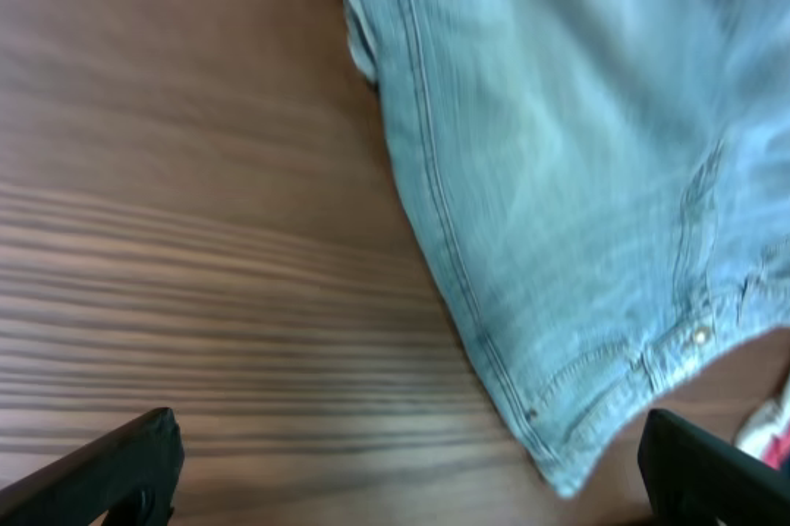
Operator: how far left-right is the stitched denim @ (620,131) relative to the hand
Answer in inches. Digits only. Positive means right.
Robot: 5.5
Operator: How far does the arm still need to advance before the fingertips are even with the stitched denim @ (620,131) (inches)? Digits only.
Robot: 10.0
Operator: How far should the fingers shift up or down, in the wrist frame, to be in line with the stitched denim @ (620,131) (inches)? Digits only. Count down as positive.
Robot: -0.5
